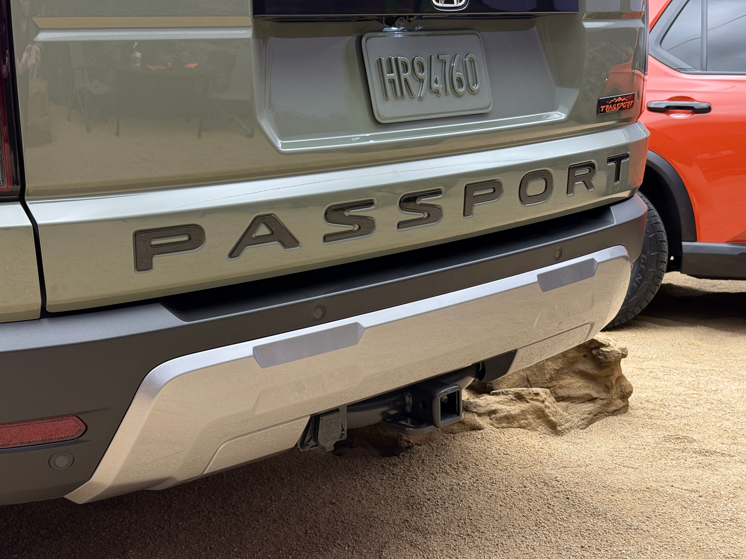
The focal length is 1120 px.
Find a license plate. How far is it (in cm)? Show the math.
Location: (425, 74)
Opposite edges: (365, 70), (488, 79)
Size in pixels = sqrt((488 - 365)**2 + (79 - 70)**2) = 123 px
Actual size ~ 22.5 cm
Depth = focal length * actual size / size in pixels = 1120 * 22.5 / 123 = 204.9 cm
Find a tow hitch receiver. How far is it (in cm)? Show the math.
Location: (427, 408)
Opposite edges: (382, 426), (460, 393)
Size in pixels = sqrt((460 - 382)**2 + (426 - 393)**2) = 85 px
Actual size ~ 16.9 cm
Depth = focal length * actual size / size in pixels = 1120 * 16.9 / 85 = 222.7 cm
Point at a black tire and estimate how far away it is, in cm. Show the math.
Location: (644, 269)
Opposite edges: (623, 323), (659, 215)
Size in pixels = sqrt((659 - 623)**2 + (323 - 215)**2) = 114 px
Actual size ~ 37.8 cm
Depth = focal length * actual size / size in pixels = 1120 * 37.8 / 114 = 371.4 cm
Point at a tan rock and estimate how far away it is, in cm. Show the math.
Location: (579, 381)
Opposite edges: (492, 382), (630, 384)
Size in pixels = sqrt((630 - 492)**2 + (384 - 382)**2) = 138 px
Actual size ~ 39.1 cm
Depth = focal length * actual size / size in pixels = 1120 * 39.1 / 138 = 317.3 cm
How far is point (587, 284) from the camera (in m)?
2.32
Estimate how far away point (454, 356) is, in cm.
212.8
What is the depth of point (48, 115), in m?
1.69
